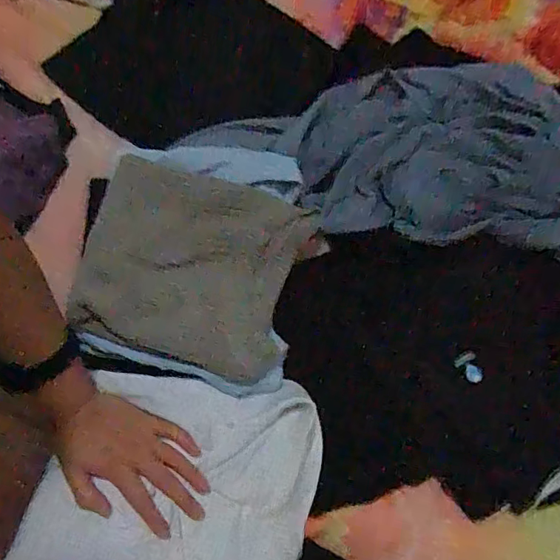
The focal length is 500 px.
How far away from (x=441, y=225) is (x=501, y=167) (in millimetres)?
90

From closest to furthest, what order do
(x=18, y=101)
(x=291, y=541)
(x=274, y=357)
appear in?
(x=291, y=541) < (x=274, y=357) < (x=18, y=101)

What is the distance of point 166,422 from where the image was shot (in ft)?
1.589

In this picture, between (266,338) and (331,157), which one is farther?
(331,157)

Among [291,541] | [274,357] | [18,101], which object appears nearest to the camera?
[291,541]

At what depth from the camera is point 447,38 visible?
2.392ft

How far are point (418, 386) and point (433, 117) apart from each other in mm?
309

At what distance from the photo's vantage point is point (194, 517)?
0.448 meters

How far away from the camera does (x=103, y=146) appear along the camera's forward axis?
0.591m

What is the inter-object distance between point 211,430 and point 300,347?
132 millimetres

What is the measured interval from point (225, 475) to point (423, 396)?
0.770 feet

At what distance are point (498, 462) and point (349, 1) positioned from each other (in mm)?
582

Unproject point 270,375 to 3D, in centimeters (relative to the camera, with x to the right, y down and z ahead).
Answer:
(-1.2, 10.1, 51.2)

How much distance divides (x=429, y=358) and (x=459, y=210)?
0.558 feet

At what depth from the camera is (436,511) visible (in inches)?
20.77

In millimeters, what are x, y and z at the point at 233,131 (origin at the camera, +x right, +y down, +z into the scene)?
(-59, -170, 607)

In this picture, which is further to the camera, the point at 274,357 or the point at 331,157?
the point at 331,157

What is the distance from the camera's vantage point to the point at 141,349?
487 mm

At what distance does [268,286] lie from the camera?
1.774 feet

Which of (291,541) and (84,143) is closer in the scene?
(291,541)

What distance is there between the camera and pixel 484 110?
63.1cm

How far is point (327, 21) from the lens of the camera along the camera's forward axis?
709 millimetres

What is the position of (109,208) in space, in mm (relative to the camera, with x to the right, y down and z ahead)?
(-177, -73, 504)
